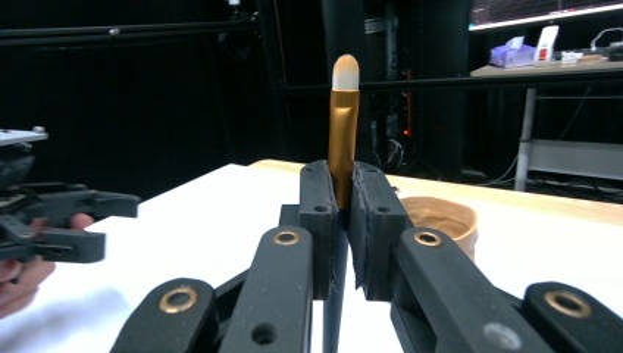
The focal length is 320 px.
<question>Give me the range from the camera to the gold-handled brush at (341, 125). (Unit: metres) Round it.</question>
<answer>0.1 meters</answer>
<question>i need the depth for the spot at (300, 36)
(Unit: metres) Round it.</question>
<answer>1.5 meters</answer>
<question>Which is the closer of the two, the spot at (462, 116) or the spot at (190, 109)?</question>
<answer>the spot at (190, 109)</answer>
